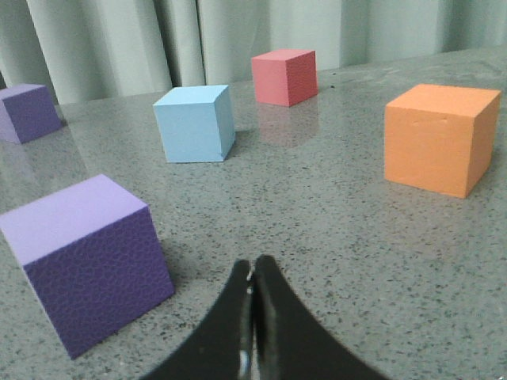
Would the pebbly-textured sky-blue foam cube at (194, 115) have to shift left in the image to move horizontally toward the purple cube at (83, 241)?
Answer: yes
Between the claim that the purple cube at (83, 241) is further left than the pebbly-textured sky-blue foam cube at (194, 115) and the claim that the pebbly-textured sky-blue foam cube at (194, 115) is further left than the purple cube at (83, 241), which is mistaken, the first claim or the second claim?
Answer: the second claim
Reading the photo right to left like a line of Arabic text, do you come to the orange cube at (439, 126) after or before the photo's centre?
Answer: before
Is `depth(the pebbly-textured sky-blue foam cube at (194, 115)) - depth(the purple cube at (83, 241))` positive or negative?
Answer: positive
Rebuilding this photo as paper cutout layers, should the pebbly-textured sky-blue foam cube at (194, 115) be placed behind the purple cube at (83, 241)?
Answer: yes
